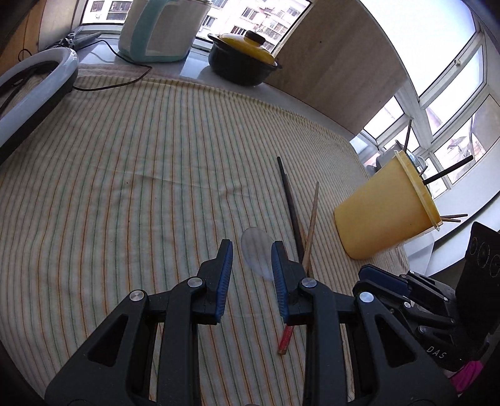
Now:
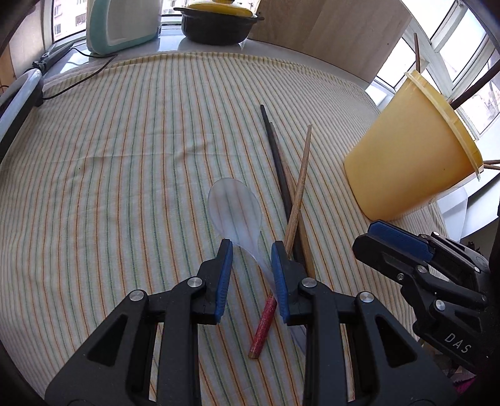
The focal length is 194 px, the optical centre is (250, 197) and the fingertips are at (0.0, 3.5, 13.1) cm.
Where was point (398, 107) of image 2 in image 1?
[383, 176]
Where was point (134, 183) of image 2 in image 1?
[187, 210]
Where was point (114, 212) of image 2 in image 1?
[169, 233]
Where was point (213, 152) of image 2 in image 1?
[247, 194]
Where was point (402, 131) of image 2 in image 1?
[384, 196]
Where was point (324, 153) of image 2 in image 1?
[321, 204]
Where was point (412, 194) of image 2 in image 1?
[385, 241]
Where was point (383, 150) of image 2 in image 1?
[368, 208]
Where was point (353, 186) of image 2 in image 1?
[341, 232]
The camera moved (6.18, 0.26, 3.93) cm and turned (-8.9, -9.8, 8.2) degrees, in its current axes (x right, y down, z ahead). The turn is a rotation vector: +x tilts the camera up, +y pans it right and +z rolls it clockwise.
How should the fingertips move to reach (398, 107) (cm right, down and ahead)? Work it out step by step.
Match in image 1: (383, 176)
Lens distortion: too large to triangulate
Depth ≈ 12.1 cm
Right of the camera ≈ 13.2 cm
Down from the camera ≈ -8.1 cm
From the fingertips = (right, down, depth) - fingertips = (13.2, -8.1, 12.1) - (0.0, 3.5, 13.1) = (13.2, -11.6, -1.0) cm
Between the fingers? no
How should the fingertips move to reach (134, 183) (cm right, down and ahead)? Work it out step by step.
Match in image 1: (187, 210)
Lens distortion: too large to triangulate
Depth ≈ 12.8 cm
Right of the camera ≈ -8.8 cm
Down from the camera ≈ -1.1 cm
From the fingertips = (right, down, depth) - fingertips = (-8.8, -1.1, 12.8) - (0.0, 3.5, 13.1) = (-8.8, -4.6, -0.3) cm
Between the fingers? no
